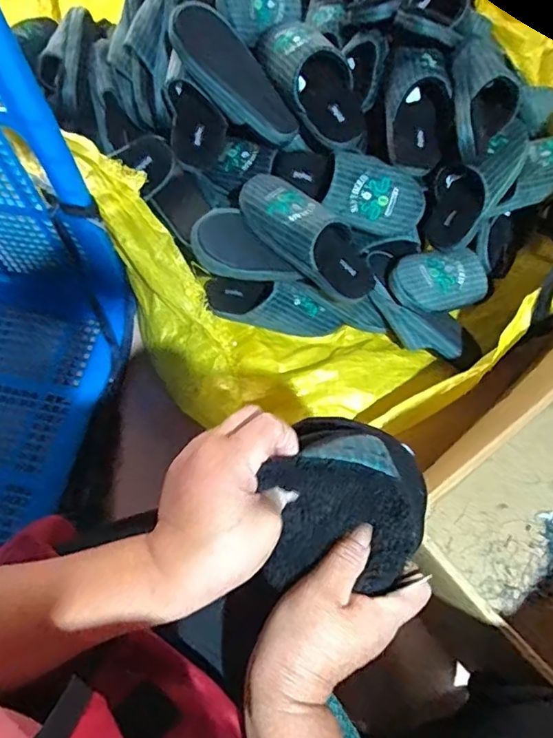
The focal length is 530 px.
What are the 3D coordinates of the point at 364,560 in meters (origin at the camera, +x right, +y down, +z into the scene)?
(0.058, 0.126, 0.349)

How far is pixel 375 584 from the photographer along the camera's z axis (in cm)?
34.5

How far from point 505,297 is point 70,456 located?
829 mm

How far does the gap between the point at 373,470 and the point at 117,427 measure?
65.5cm

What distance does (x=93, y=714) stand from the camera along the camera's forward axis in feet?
0.813

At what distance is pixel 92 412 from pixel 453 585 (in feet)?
2.112

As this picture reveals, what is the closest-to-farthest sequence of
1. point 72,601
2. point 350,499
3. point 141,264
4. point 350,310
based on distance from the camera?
point 72,601 → point 350,499 → point 141,264 → point 350,310

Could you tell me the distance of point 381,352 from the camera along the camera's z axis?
3.083ft

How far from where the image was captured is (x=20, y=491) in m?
0.861

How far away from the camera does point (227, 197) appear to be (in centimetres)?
93.8

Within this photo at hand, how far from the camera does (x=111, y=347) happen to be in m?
0.945

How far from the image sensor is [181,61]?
866 mm

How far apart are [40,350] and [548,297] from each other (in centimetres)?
84.6

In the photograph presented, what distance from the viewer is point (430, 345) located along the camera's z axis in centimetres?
88.9

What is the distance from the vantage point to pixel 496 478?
0.848m

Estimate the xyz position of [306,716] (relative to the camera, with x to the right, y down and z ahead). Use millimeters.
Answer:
(17, 201, 307)

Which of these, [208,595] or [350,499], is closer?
[208,595]

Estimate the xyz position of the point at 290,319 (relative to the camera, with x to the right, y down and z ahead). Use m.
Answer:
(0.024, -0.085, 0.918)

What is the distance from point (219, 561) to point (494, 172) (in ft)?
2.601

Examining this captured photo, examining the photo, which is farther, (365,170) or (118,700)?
(365,170)

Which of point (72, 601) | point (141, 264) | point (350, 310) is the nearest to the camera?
point (72, 601)

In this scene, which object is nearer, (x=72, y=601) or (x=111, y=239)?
(x=72, y=601)

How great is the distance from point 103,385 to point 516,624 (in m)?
0.756
